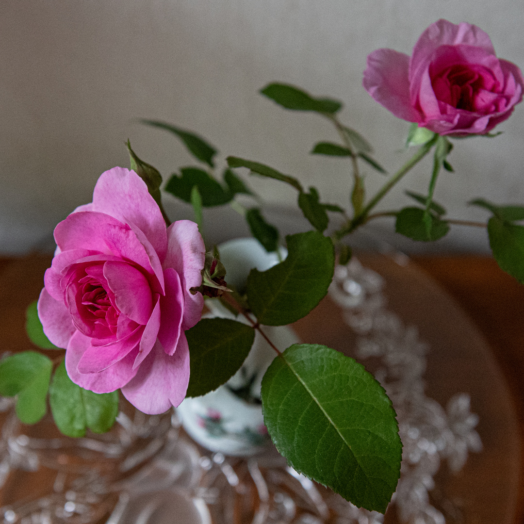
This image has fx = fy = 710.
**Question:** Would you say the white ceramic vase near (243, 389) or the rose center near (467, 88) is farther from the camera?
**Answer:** Looks like the white ceramic vase.

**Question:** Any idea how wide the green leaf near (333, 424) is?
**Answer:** That'd be about 4.3 cm.

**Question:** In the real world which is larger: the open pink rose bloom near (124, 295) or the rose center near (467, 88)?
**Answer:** bigger is the open pink rose bloom

